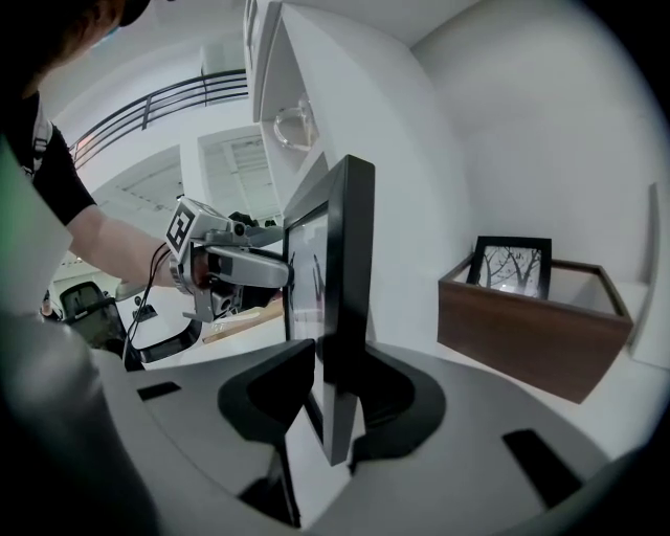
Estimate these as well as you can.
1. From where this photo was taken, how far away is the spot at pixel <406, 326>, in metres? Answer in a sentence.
From where the picture was taken, the spot at pixel <406, 326> is about 0.153 m away.
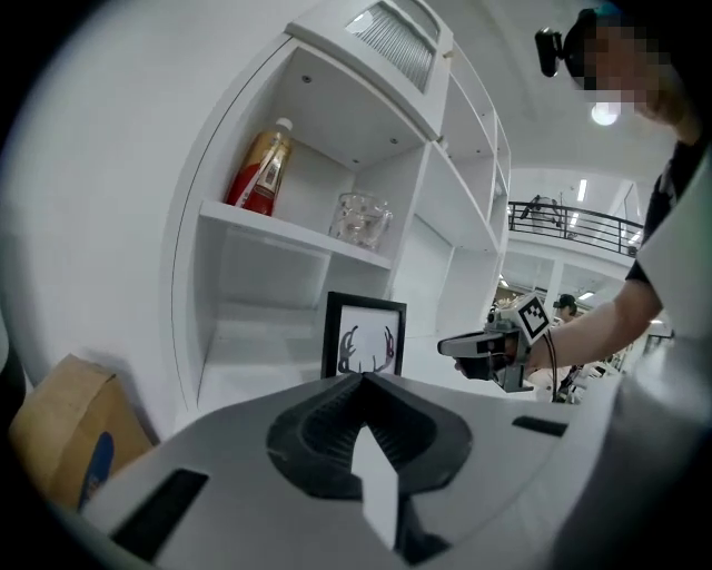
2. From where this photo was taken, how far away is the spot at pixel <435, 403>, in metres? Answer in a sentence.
From where the picture was taken, the spot at pixel <435, 403> is about 0.062 m away.
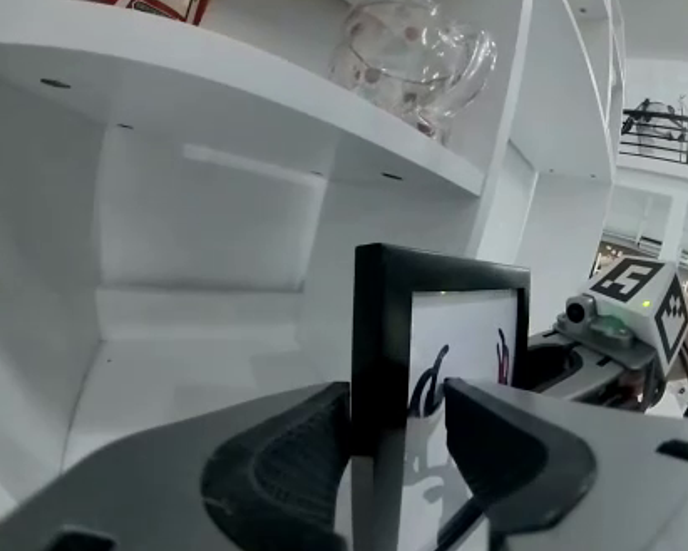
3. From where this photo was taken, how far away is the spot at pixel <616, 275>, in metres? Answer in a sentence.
From where the picture was taken, the spot at pixel <616, 275> is about 0.140 m away.
